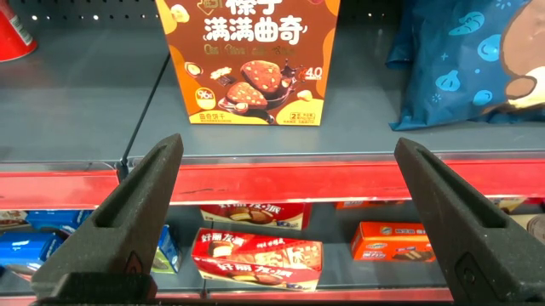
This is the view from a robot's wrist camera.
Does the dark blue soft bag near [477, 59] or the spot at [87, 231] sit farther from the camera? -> The dark blue soft bag near [477, 59]
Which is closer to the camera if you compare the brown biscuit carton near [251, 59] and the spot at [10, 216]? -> The brown biscuit carton near [251, 59]
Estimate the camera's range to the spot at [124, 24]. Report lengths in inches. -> About 17.0 in
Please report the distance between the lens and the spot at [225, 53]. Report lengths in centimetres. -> About 22.9 cm
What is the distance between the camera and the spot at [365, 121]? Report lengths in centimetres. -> About 29.4 cm
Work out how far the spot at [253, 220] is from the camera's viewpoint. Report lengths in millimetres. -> About 629 mm
